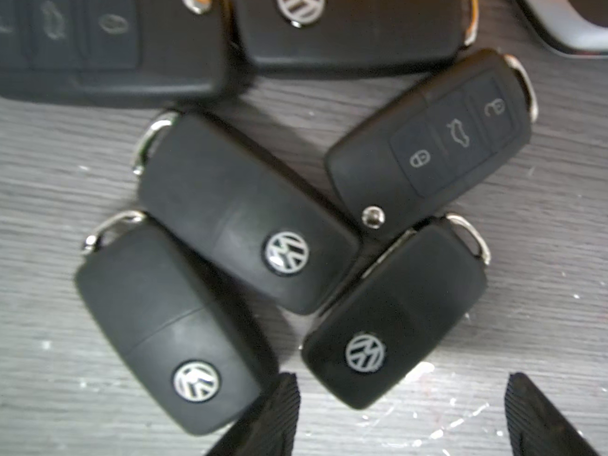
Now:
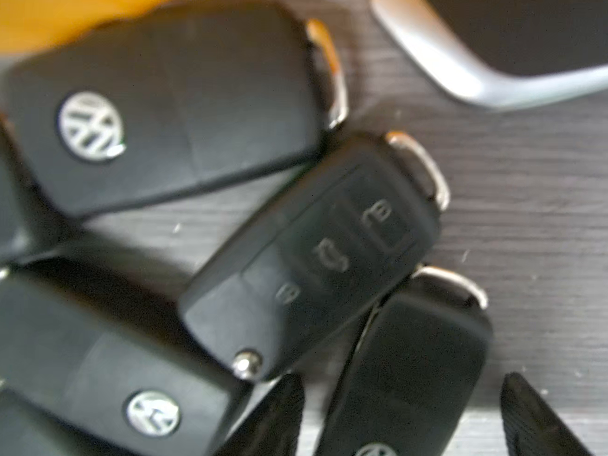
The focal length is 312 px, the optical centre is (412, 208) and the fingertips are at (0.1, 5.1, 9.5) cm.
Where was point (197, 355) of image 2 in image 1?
[329, 208]
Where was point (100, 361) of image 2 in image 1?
[252, 199]
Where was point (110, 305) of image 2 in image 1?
[261, 156]
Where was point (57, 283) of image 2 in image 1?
[224, 127]
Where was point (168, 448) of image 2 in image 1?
[291, 286]
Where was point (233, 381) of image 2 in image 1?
[355, 235]
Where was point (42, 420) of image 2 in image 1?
[179, 252]
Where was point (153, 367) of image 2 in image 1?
[295, 211]
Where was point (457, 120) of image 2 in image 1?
[541, 62]
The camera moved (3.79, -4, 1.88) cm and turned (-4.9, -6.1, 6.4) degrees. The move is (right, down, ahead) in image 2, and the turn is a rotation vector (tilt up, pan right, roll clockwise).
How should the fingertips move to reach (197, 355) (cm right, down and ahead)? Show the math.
In image 1: (329, 208)
Lens distortion: small
With the camera's turn undone = (329, 208) rotated by (4.9, 6.1, -6.4) degrees = (363, 189)
Parallax in x = 363 - 197 = 166 px
Pixels from centre = 363 - 412 = -49 px
Depth = (focal length * move right - pixels from centre * move ahead) / parallax = (312 * 3.79 - (-49) * 1.88) / 166 = (1182.48 - (-92.12)) / 166 = 1274.6 / 166 = 7.7 cm
Right of the camera ≈ -5.3 cm
Down from the camera ≈ 3.4 cm
Offset = (right, down, depth) - fingertips = (-5.3, 3.4, 7.7) - (0.1, 5.1, 9.5) = (-5.4, -1.7, -1.8) cm
Between the fingers? no
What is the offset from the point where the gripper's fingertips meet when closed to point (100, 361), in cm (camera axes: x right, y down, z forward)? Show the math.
In image 1: (252, 199)
Lens distortion: small
With the camera's turn undone = (252, 199) rotated by (4.9, 6.1, -6.4) degrees = (290, 189)
Parallax in x = 290 - 100 = 190 px
Pixels from centre = 290 - 412 = -122 px
Depth = (focal length * move right - pixels from centre * move ahead) / parallax = (312 * 3.79 - (-122) * 1.88) / 190 = (1182.48 - (-229.36)) / 190 = 1411.84 / 190 = 7.4 cm
Right of the camera ≈ -7.4 cm
Down from the camera ≈ 3.4 cm
Offset = (right, down, depth) - fingertips = (-7.4, 3.4, 7.4) - (0.1, 5.1, 9.5) = (-7.5, -1.7, -2.1) cm
Between the fingers? no
